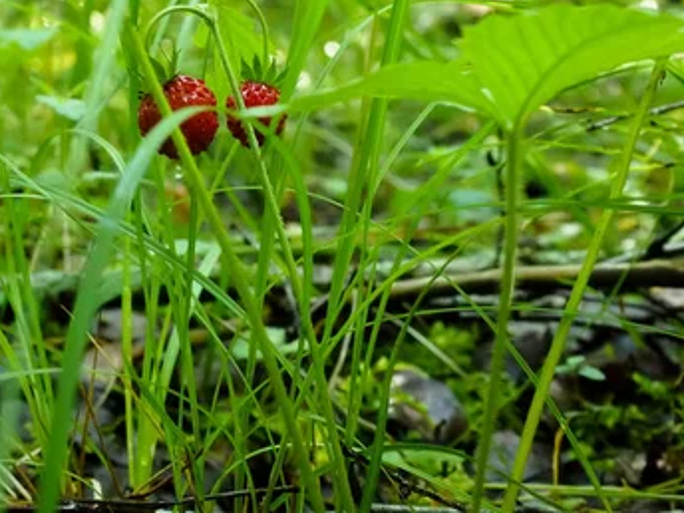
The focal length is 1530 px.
<question>How wide do my fingers need to spread to hold the small red berry @ 179,100?</question>
<answer>about 1.3cm</answer>
<question>Estimate the ripe red strawberry @ 253,98's real width, not how big it looks in the image.</question>
<answer>about 1.0cm</answer>
